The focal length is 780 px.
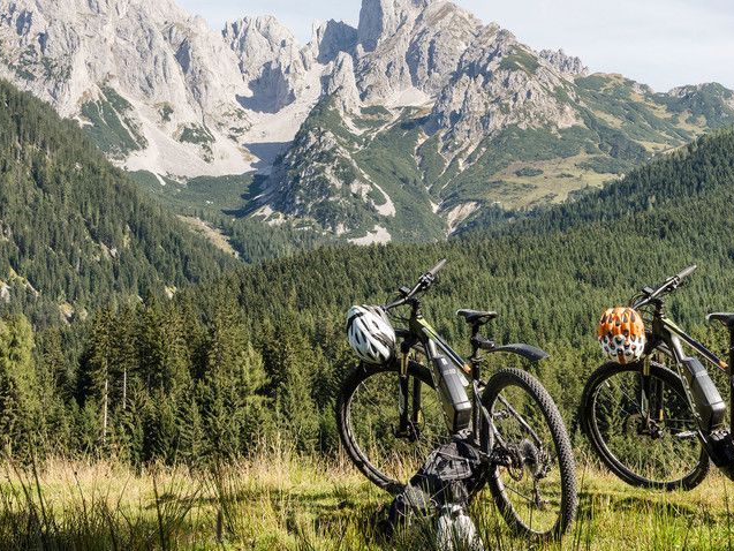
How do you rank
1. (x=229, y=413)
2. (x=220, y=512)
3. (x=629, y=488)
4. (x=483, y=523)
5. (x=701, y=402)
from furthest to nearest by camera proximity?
(x=229, y=413), (x=629, y=488), (x=701, y=402), (x=220, y=512), (x=483, y=523)

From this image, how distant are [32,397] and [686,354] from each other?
74.3m

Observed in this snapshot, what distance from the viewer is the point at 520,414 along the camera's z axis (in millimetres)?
6683

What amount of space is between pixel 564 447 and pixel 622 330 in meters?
2.18

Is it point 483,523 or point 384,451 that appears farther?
point 384,451

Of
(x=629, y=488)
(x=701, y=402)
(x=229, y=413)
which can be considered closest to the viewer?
(x=701, y=402)

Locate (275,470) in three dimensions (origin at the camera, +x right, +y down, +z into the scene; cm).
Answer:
(-115, 250, 1009)

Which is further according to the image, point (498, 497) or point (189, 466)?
point (189, 466)

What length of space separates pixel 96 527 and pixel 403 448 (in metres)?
4.09

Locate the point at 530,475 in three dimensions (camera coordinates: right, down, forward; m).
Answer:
(1.41, 1.72, 6.56)

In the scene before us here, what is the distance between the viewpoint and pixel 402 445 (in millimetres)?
8756

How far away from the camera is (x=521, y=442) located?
658 centimetres

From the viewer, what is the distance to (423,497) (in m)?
5.81

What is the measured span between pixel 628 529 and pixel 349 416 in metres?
3.98

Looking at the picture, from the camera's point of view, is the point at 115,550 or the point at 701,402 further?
the point at 701,402

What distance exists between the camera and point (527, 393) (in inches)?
252

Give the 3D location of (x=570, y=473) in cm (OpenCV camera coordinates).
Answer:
(161, 156, 601)

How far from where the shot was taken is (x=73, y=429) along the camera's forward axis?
6833 cm

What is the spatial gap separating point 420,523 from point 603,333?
11.0 feet

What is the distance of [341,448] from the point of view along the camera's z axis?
9.49m

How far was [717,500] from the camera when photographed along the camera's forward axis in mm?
7953

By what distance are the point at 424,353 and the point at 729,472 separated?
3.19 metres

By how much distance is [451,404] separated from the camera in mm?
6571
